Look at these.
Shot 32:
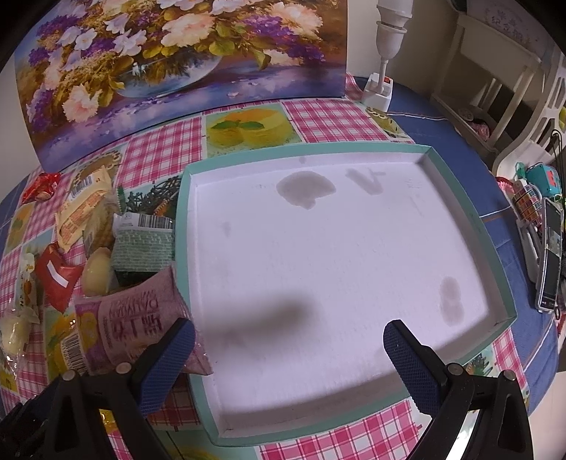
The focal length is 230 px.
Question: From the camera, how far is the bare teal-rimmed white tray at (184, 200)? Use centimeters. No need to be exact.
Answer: About 18 cm

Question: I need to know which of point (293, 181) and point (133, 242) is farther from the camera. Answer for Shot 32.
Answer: Point (293, 181)

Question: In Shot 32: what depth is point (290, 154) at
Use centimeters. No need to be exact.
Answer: About 22 cm

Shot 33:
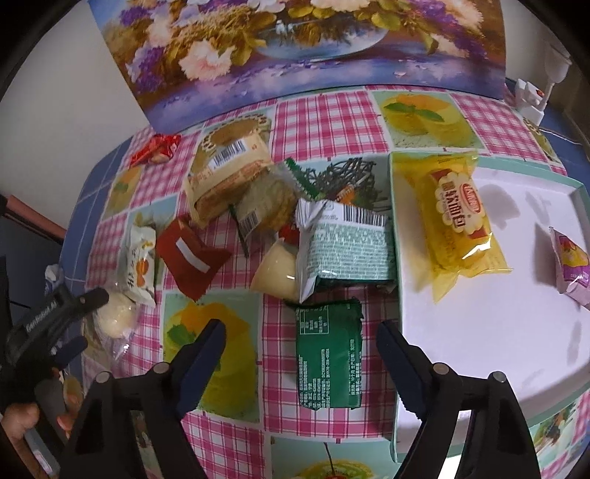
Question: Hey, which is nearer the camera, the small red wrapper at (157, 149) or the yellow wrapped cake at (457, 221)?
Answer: The yellow wrapped cake

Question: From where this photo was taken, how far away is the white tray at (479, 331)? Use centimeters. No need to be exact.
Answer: About 12 cm

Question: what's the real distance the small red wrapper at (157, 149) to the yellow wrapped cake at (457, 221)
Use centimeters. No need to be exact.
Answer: About 34 cm

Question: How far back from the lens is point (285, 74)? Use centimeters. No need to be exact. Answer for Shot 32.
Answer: About 29 cm

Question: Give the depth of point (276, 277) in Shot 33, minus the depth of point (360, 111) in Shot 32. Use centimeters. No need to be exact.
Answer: -17 cm

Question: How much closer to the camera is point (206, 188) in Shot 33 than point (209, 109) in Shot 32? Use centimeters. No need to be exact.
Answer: 11 cm

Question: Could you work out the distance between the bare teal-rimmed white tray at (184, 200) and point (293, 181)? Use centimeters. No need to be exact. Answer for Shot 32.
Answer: About 11 cm

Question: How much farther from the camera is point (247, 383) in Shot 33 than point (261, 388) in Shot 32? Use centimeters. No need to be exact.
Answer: 3 cm

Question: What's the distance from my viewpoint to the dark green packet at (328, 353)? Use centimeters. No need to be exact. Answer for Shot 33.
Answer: About 13 cm

